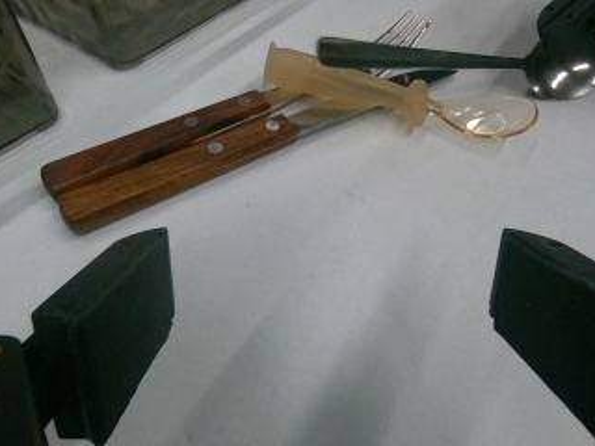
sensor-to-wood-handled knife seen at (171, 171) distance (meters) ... 0.155
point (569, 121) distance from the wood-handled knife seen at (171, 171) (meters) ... 0.201
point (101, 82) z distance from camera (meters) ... 0.198
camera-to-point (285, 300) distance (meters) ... 0.139
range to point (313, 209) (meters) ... 0.163
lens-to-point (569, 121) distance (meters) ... 0.210
